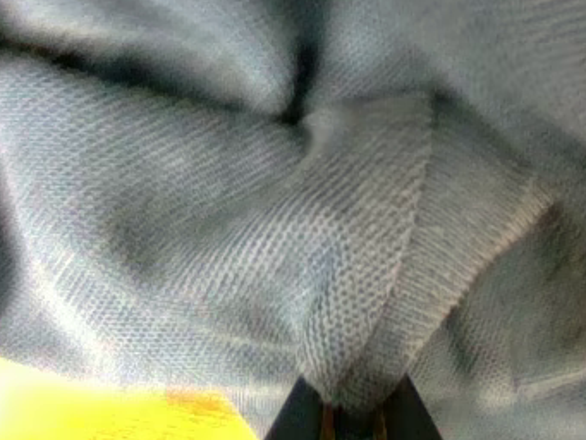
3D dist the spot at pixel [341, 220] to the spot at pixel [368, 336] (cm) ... 1.8
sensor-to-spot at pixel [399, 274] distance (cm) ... 8.4
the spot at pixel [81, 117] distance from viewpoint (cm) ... 8.7
